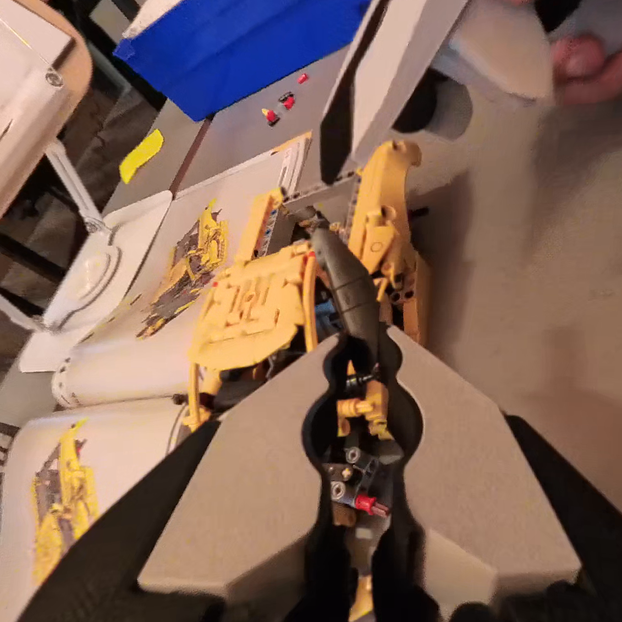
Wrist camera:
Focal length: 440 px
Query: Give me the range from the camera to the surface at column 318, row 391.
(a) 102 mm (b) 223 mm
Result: (a)
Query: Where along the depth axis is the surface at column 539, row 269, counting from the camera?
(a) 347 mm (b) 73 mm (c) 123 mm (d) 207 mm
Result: (d)
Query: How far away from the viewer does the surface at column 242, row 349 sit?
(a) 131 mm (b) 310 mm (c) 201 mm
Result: (c)
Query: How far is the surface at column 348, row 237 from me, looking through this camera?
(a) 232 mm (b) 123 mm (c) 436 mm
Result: (a)
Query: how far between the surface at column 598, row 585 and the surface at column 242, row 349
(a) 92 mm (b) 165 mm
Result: (b)
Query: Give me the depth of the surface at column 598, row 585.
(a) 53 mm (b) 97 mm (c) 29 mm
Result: (a)
